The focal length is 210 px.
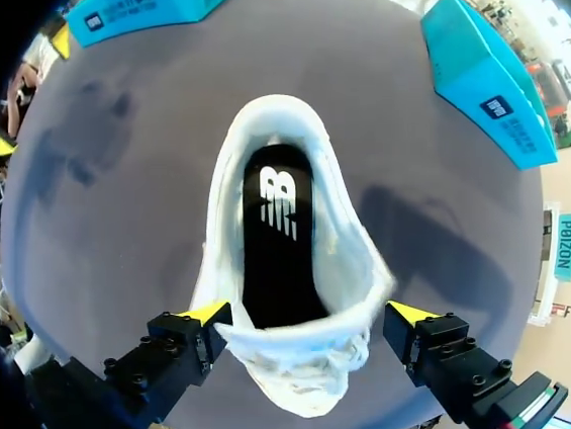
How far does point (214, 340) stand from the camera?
84mm

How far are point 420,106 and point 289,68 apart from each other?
0.659 ft

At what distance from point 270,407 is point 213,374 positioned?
0.088m

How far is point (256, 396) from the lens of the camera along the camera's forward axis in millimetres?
192

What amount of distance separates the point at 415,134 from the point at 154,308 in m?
0.394

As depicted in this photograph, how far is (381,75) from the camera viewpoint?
0.788ft

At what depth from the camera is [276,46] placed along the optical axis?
22.5cm

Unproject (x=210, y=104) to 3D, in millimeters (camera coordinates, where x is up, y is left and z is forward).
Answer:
(125, 88, 211)

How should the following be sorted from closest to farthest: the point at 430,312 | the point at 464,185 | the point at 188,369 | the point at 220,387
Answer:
the point at 188,369 < the point at 220,387 < the point at 430,312 < the point at 464,185

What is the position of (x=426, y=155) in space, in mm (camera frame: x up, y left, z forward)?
(86, -192, 239)

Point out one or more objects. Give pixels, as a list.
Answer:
- shoe (275, 114)

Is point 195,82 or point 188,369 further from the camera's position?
point 195,82

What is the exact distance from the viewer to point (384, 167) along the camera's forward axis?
22.9 cm

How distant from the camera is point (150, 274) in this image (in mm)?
191

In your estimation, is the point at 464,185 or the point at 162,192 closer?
the point at 162,192

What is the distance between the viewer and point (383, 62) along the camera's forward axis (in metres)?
0.243

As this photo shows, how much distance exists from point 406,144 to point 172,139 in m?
0.286

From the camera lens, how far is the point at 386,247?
223mm
